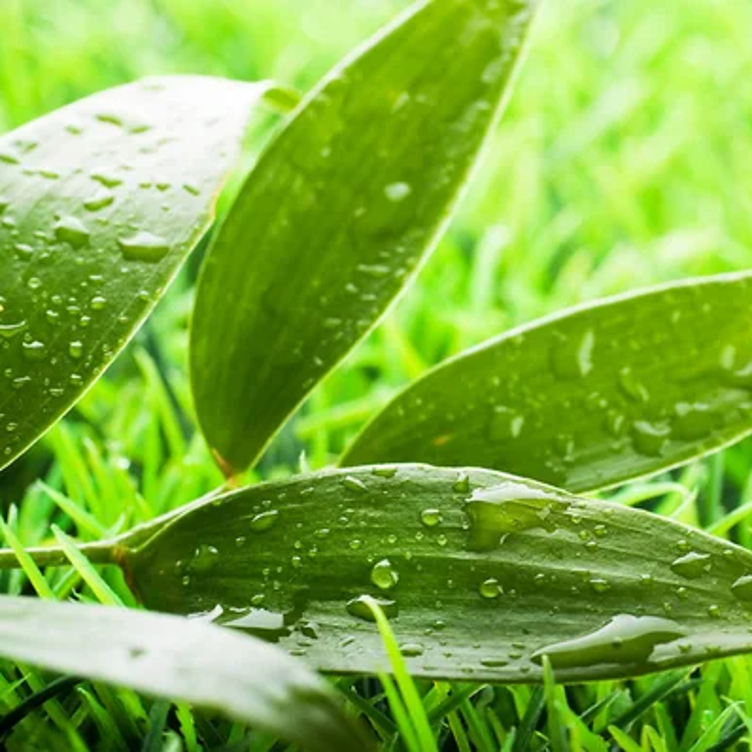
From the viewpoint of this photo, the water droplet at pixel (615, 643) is 148 mm away.
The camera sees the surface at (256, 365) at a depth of 182 mm.
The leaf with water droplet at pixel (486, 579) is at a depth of 154 mm.
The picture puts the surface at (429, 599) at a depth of 154 mm.
